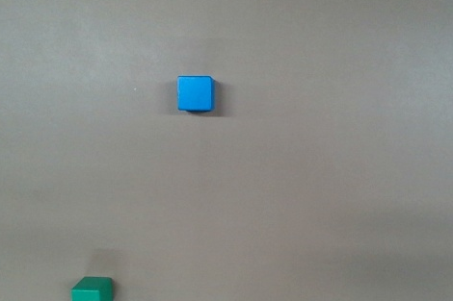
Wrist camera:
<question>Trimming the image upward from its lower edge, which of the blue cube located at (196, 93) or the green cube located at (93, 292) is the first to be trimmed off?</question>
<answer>the green cube</answer>
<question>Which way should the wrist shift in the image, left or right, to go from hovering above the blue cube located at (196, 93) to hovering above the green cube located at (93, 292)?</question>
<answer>left</answer>
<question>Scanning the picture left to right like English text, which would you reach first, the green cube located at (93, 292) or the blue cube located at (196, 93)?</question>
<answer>the green cube</answer>
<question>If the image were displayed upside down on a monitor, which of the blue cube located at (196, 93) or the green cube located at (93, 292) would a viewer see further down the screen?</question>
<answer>the blue cube</answer>
